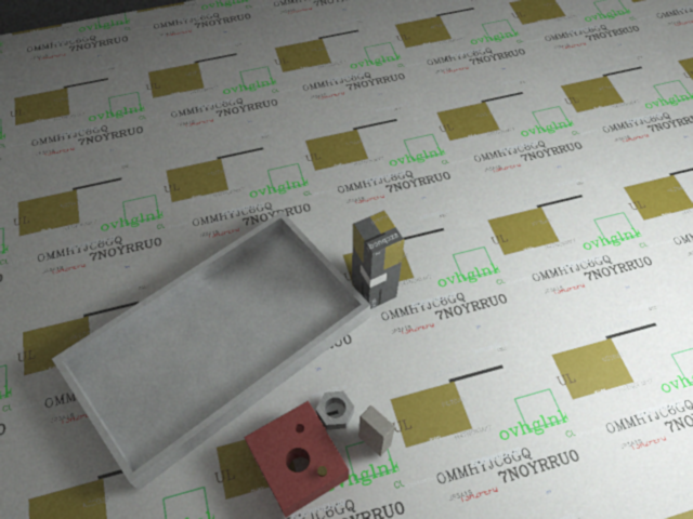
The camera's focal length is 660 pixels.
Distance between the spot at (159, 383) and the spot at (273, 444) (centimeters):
14
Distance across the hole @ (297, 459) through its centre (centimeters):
2
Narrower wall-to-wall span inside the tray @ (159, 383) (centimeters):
14
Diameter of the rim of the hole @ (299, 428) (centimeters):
1
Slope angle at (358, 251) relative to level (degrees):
90
